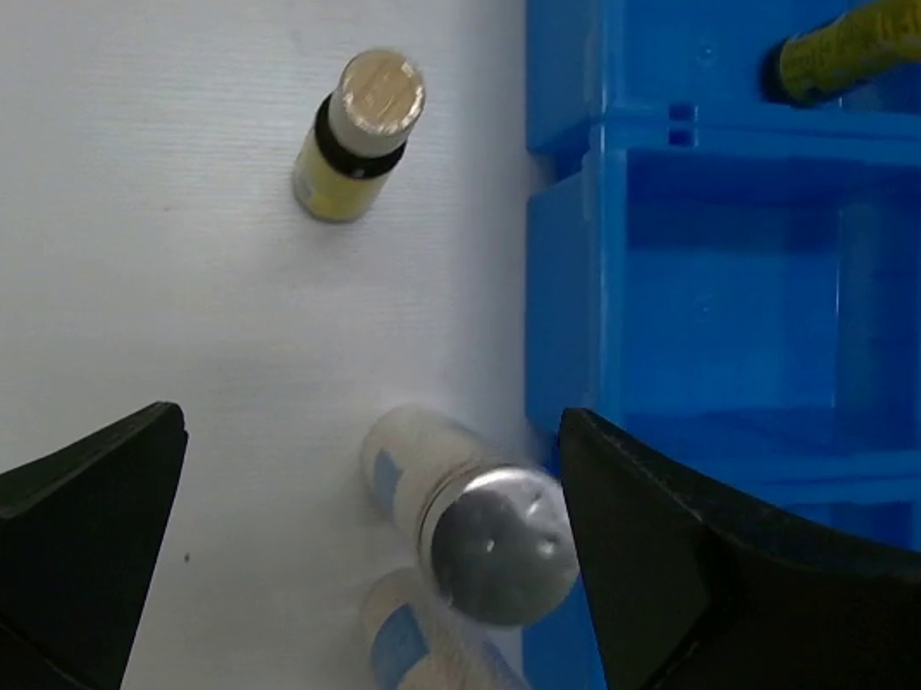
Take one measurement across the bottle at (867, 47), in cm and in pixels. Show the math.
True size ~ 3.3 cm
Opposite edges: (852, 13), (879, 73)
Apparent size = sqrt((879 - 852)**2 + (73 - 13)**2) = 66 px
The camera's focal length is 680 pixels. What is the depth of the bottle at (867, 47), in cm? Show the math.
Depth = focal length * true size / apparent size = 680 * 3.3 / 66 = 34.0 cm
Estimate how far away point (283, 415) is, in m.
0.362
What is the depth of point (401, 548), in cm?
37.9
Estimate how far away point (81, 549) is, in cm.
10.3
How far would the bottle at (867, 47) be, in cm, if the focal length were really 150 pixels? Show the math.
Depth = focal length * true size / apparent size = 150 * 3.3 / 66 = 7.5 cm
